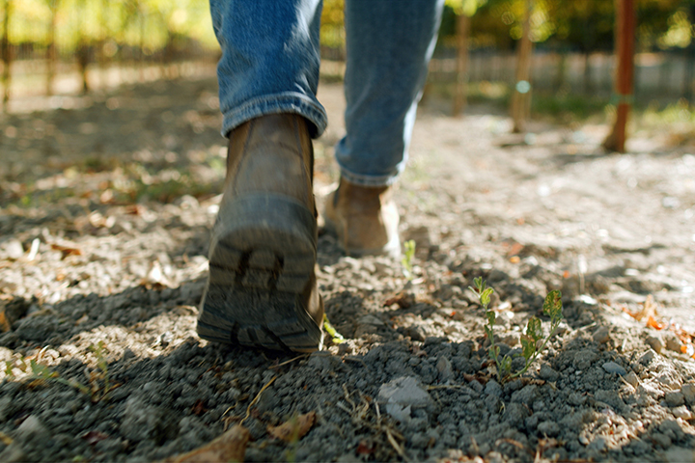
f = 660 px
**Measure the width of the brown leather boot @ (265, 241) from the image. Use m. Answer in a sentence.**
In reality, the brown leather boot @ (265, 241) is 0.107m wide.

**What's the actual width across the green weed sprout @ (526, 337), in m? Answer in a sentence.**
The span of the green weed sprout @ (526, 337) from edge to edge is 0.087m.

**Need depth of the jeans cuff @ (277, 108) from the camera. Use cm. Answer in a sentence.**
The camera is separated from the jeans cuff @ (277, 108) by 68.8cm.

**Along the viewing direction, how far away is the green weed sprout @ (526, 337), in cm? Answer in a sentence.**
The depth of the green weed sprout @ (526, 337) is 77.6cm.

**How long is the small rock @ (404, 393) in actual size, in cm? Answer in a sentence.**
End to end, the small rock @ (404, 393) spans about 5.5cm.

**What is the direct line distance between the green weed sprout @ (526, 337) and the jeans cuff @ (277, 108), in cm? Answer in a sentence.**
Going straight from the green weed sprout @ (526, 337) to the jeans cuff @ (277, 108) covers 38.8cm.

